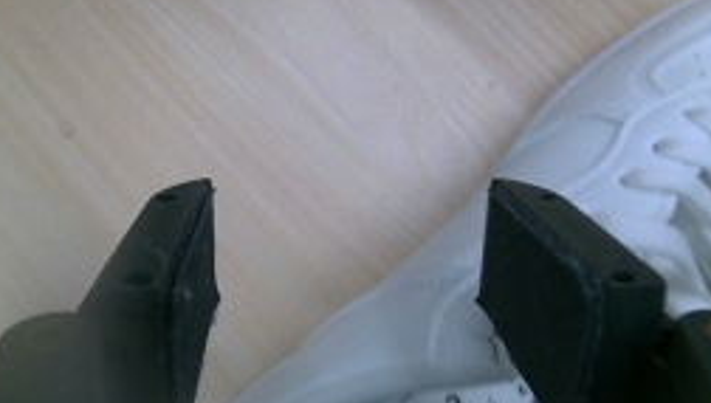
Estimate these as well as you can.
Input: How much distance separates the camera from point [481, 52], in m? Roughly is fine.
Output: Around 0.24 metres.
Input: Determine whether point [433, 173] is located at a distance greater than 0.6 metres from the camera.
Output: Nope.
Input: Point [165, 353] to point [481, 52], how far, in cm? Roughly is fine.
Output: That's roughly 19 centimetres.
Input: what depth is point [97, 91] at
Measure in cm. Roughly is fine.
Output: The depth is 23 centimetres.
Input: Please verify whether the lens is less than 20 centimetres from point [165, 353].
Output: Yep.
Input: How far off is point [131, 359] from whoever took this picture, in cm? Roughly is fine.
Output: Its depth is about 7 centimetres.
